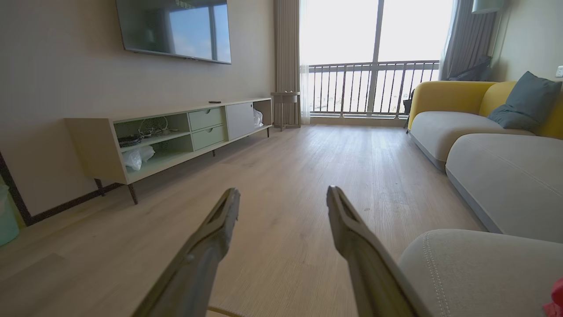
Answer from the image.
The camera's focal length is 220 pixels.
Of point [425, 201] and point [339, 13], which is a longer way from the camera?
point [339, 13]

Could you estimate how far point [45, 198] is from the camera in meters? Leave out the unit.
1.13

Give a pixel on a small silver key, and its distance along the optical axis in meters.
not visible

